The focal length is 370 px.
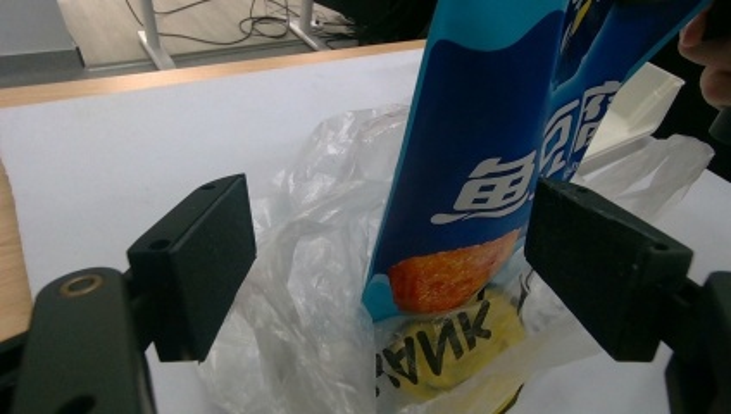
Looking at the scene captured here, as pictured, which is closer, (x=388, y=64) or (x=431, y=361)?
(x=431, y=361)

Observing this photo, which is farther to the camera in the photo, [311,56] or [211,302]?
[311,56]

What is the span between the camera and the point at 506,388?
0.222m

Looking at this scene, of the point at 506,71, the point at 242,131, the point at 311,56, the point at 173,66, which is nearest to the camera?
the point at 506,71

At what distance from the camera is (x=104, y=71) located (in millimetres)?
1437

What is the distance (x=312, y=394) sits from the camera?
0.194 m

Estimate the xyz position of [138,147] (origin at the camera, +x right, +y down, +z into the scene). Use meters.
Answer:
(-0.194, -0.051, 0.319)

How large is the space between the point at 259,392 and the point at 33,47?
169.3 centimetres

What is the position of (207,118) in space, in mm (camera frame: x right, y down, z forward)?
(-154, -87, 366)

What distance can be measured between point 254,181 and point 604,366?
1.003 ft

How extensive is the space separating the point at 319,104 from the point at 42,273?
0.291m

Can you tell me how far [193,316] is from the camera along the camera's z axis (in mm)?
77

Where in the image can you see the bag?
(302, 259)

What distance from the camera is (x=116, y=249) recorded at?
0.251m

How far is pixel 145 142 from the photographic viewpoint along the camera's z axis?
0.325 meters

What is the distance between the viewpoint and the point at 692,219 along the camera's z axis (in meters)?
0.434

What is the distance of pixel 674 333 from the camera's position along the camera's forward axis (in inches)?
2.66

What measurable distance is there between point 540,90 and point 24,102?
1.442ft
